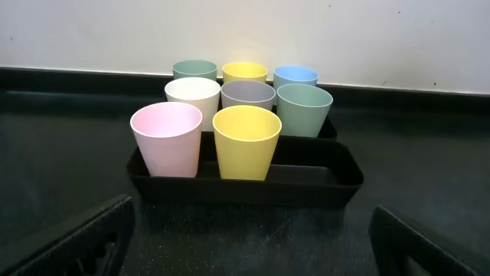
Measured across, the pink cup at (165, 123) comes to six centimetres.
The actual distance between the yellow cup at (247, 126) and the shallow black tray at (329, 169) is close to fourteen centimetres.
